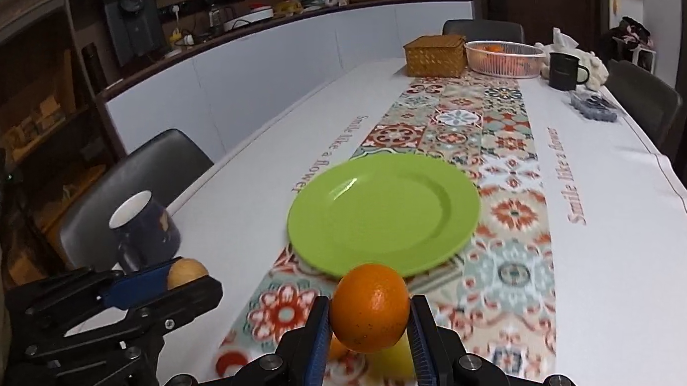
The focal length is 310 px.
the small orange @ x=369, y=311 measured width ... 0.028 metres
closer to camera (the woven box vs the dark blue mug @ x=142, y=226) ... the dark blue mug
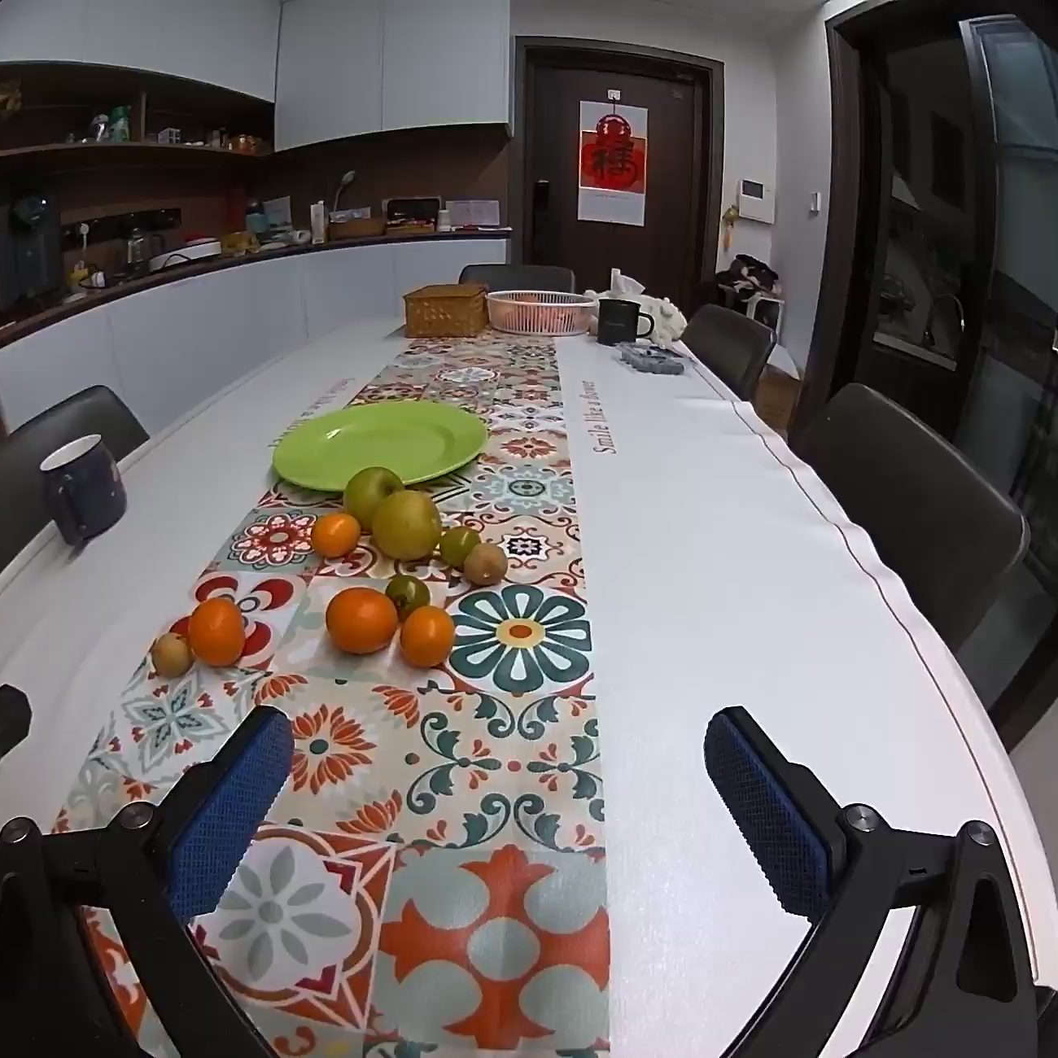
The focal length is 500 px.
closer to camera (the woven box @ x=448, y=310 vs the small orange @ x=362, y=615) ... the small orange
